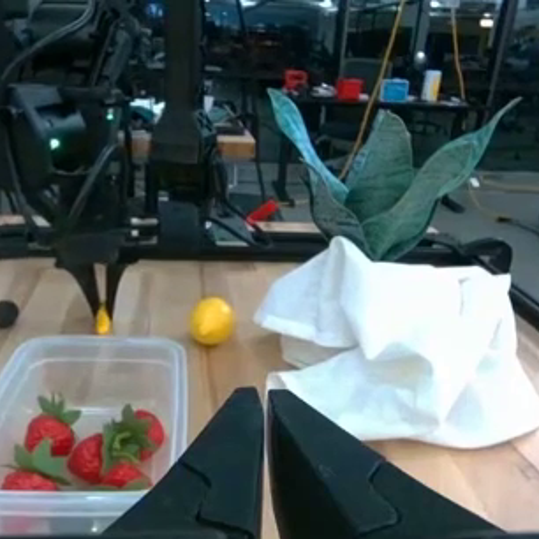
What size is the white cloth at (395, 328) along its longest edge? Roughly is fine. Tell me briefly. close to 21 centimetres
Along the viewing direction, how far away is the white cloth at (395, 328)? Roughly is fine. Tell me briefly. The camera is 42 centimetres from the white cloth at (395, 328).
